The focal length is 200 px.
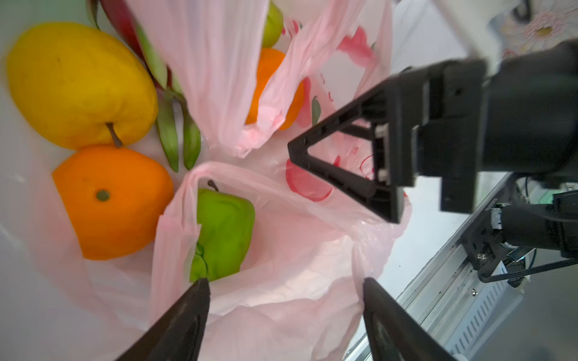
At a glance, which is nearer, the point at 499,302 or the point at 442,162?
the point at 442,162

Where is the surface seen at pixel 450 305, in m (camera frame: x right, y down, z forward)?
(0.235, 0.174, 0.289)

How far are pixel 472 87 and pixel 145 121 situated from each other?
198mm

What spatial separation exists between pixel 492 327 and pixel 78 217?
1.708 feet

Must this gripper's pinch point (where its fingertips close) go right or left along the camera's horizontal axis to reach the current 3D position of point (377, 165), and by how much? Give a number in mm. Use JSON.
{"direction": "right", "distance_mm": 49}

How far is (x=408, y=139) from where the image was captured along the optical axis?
8.7 centimetres

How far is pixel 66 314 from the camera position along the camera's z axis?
0.490ft

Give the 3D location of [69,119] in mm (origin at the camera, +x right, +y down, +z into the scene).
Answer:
(-131, -31, 123)

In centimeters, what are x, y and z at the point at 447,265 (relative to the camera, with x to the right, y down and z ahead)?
(24.1, 12.6, 30.2)

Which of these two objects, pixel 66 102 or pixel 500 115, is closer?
pixel 500 115

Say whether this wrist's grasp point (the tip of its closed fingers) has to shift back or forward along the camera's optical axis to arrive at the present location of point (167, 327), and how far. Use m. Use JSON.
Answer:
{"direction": "back", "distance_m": 0.028}

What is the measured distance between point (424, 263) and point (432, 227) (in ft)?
0.173

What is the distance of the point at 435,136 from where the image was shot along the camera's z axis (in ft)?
0.311

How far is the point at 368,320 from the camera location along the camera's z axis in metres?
0.089

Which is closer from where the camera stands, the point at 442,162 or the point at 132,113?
the point at 442,162

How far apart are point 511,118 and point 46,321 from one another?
0.306 m

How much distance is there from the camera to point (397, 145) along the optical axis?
0.296 feet

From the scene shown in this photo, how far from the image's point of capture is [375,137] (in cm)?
10.2

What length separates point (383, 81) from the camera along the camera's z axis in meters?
0.087

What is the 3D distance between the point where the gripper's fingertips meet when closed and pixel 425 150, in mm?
93

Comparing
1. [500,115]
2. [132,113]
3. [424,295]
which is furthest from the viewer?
[424,295]

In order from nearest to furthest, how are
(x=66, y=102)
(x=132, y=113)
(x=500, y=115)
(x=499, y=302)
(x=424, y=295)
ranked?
(x=500, y=115)
(x=66, y=102)
(x=132, y=113)
(x=424, y=295)
(x=499, y=302)

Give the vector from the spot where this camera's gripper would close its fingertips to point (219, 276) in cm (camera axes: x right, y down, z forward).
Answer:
(-4.7, 1.8, 5.2)

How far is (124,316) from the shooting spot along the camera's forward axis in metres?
0.160

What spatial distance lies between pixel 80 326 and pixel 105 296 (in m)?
0.022

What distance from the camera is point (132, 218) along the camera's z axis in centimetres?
13.5

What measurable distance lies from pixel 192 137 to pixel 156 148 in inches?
1.25
